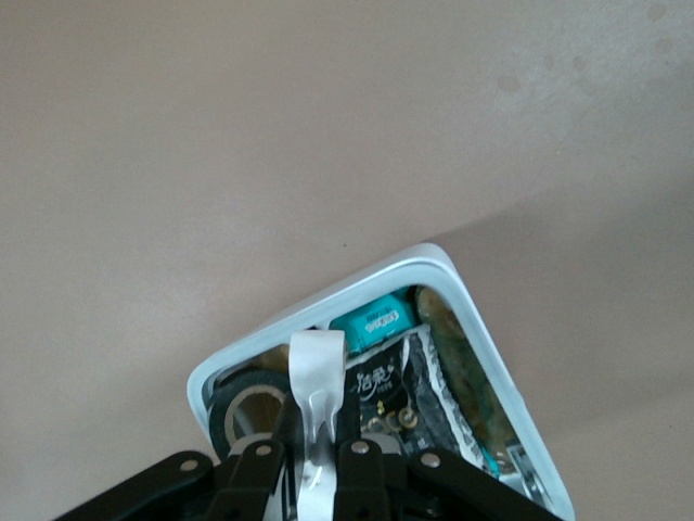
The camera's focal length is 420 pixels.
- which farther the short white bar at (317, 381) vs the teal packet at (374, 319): the teal packet
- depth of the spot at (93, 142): 0.339 metres
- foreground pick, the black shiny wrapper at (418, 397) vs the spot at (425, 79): the black shiny wrapper at (418, 397)
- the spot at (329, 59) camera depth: 0.290 metres
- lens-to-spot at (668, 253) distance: 0.262 metres
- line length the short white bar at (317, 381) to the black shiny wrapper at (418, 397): 0.059 metres
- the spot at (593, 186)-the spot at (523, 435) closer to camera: the spot at (523, 435)
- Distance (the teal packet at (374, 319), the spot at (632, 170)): 0.191 metres
